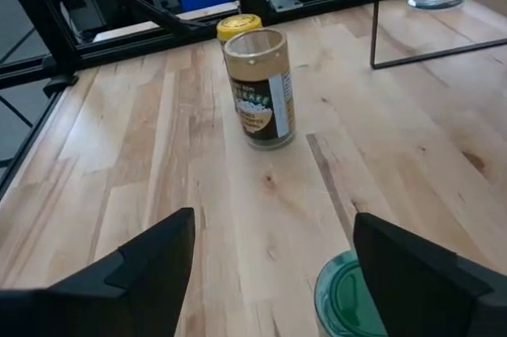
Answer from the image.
> Report the green-lidded jar at 353,298's offset above or below the gripper's aim line in the gripper's frame. I need it in centimetres.
Down by 4 cm
> Which way, and how far, should the hand shift sideways to be centered on the green-lidded jar at 353,298 in centimetres?
Right by 3 cm
> The green-lidded jar at 353,298 — depth in centimetres?
About 13 cm
